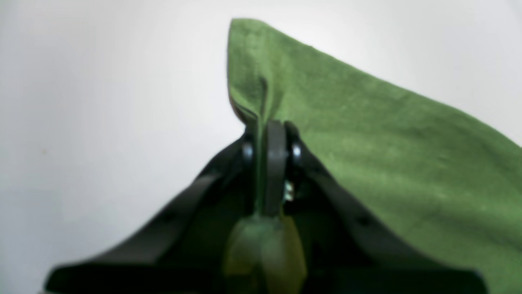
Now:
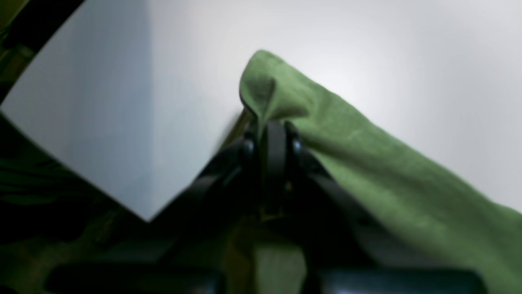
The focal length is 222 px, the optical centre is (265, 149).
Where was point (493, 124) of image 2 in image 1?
out of view
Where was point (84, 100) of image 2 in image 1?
out of view
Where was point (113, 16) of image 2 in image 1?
out of view
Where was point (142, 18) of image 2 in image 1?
out of view
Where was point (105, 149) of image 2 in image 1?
out of view
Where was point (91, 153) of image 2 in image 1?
out of view
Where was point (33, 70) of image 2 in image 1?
out of view
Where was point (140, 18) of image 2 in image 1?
out of view
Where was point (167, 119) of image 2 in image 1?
out of view
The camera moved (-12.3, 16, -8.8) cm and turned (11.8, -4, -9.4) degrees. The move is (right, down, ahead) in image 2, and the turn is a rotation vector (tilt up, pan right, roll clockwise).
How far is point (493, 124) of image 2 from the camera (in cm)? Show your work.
Match in image 1: out of view, so can't triangulate
Depth ≈ 17.6 cm
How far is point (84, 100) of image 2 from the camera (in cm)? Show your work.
Match in image 1: out of view, so can't triangulate
Depth ≈ 20.0 cm
